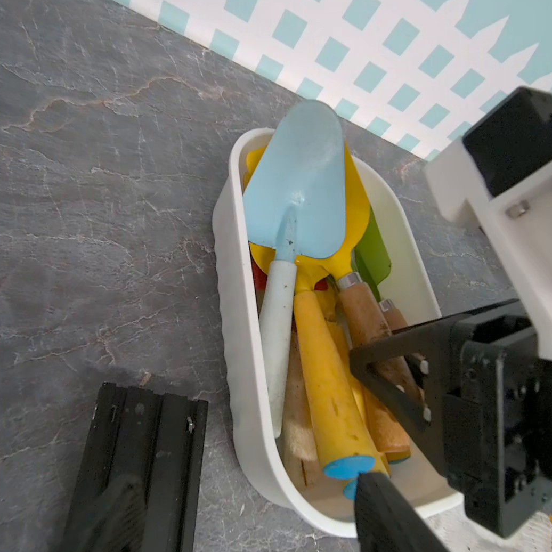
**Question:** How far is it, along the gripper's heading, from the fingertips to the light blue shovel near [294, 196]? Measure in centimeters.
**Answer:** 19.0 centimeters

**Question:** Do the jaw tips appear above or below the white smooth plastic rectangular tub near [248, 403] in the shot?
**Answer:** below

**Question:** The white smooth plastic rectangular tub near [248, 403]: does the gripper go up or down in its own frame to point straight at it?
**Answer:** down

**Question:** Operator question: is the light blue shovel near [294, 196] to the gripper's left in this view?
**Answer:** no

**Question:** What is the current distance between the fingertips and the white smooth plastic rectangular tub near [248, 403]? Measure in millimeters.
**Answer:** 95 millimeters

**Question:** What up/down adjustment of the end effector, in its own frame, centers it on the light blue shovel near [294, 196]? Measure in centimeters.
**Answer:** 3.2 centimeters up

